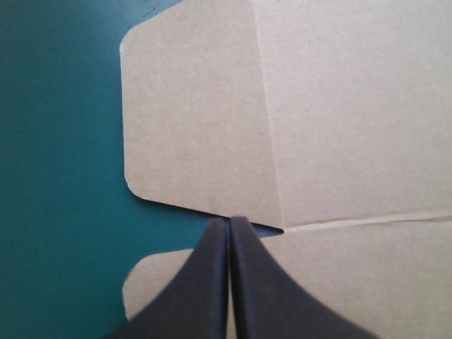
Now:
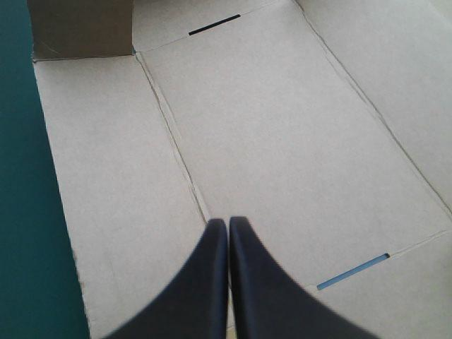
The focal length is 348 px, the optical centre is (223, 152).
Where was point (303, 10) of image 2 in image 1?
out of view
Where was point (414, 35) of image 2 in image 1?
out of view
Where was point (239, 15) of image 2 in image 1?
out of view
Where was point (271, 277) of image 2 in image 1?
on the gripper
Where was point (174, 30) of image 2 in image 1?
out of view
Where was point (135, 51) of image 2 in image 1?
out of view
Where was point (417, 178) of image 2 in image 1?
out of view
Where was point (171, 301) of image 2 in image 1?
on the gripper
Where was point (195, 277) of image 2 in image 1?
on the gripper
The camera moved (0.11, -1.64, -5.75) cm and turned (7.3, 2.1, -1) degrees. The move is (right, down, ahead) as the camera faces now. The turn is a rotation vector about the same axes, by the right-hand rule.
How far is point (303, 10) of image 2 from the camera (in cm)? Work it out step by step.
In image 1: out of view, so can't triangulate
Depth: about 37.2 cm
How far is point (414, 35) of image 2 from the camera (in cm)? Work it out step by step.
In image 1: out of view, so can't triangulate
Depth: about 35.2 cm
